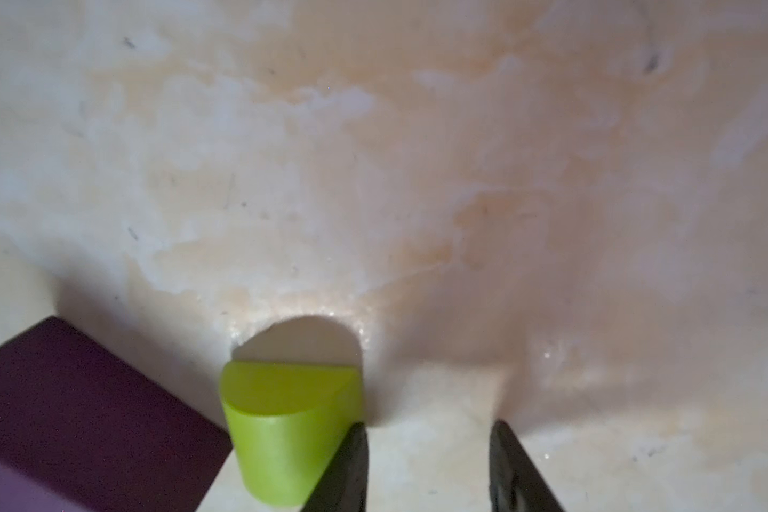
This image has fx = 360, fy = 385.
**Question:** If the camera image is displayed rotated a half-turn, which side, right or left, would the purple triangle at (62,429) be on relative to the lime-green stub at (289,429)?
**Answer:** Right

**Question:** Which side edge of the image is the purple triangle at (62,429) not nearer to than the lime-green stub at (289,429), right or left?
**Answer:** Right

